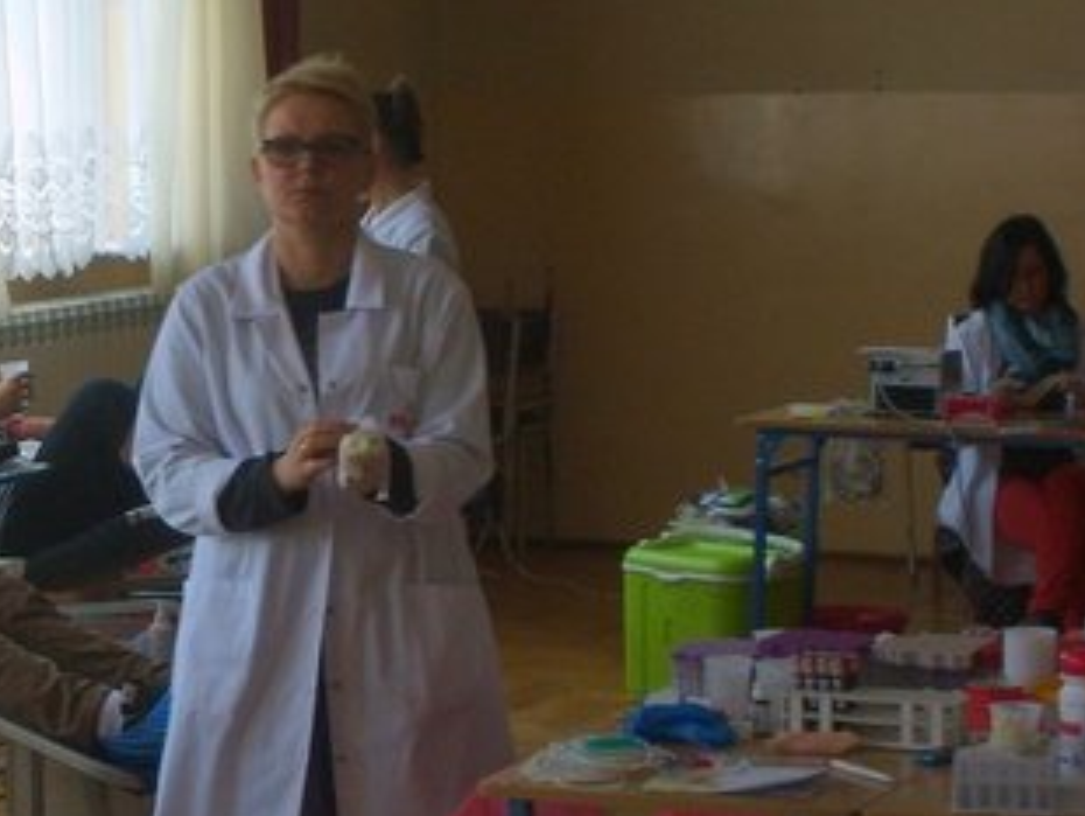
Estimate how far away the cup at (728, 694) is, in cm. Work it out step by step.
Opposite edges: (734, 652), (734, 726)
Actual size: about 10.5 cm
Apparent size = 726 - 652 = 74 px
Focal length: about 4010 px
Distance = focal length * actual size / apparent size = 4010 * 10.5 / 74 = 569.0 cm
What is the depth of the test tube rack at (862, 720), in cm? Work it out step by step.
Opposite edges: (779, 718), (964, 723)
Actual size: about 25.8 cm
Apparent size = sqrt((964 - 779)^2 + (723 - 718)^2) = 185 px
Distance = focal length * actual size / apparent size = 4010 * 25.8 / 185 = 559.2 cm
